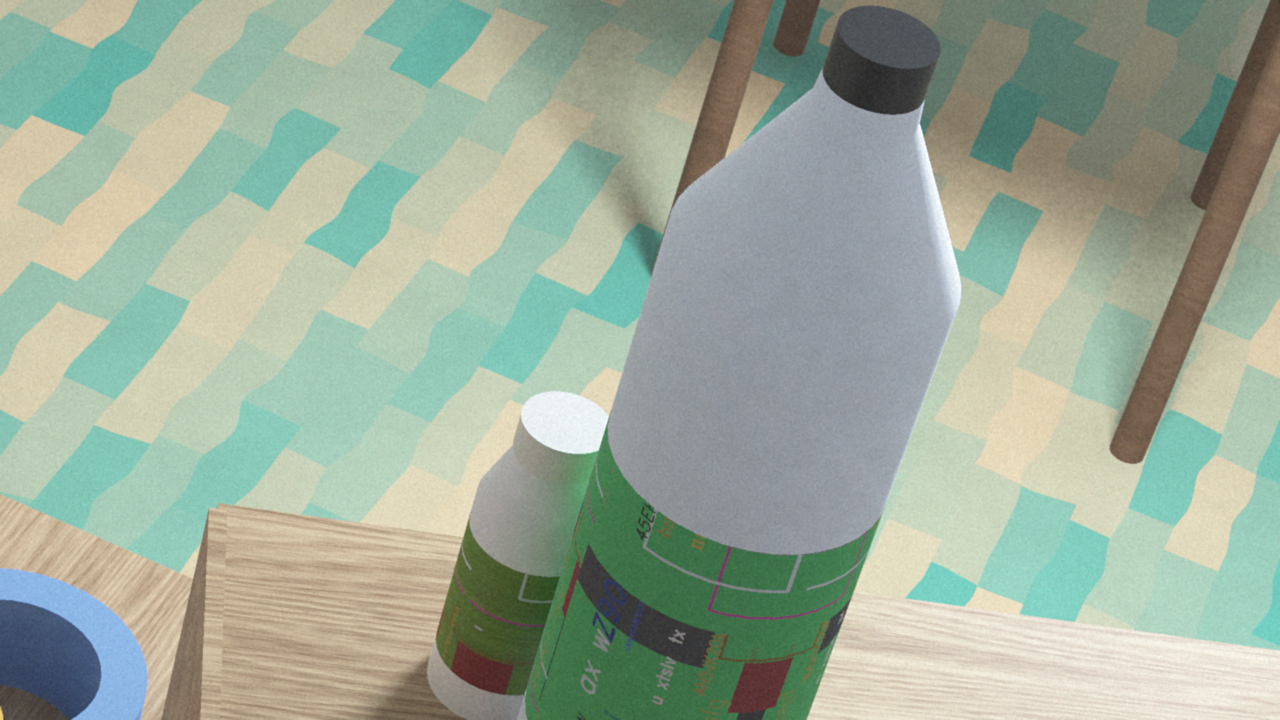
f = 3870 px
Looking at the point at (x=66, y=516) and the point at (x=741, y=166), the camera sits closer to the point at (x=741, y=166).
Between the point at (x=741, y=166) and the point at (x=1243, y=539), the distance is 1.90m.
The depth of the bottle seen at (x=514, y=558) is 1.24m.
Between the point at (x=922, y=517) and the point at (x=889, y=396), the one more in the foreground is the point at (x=889, y=396).
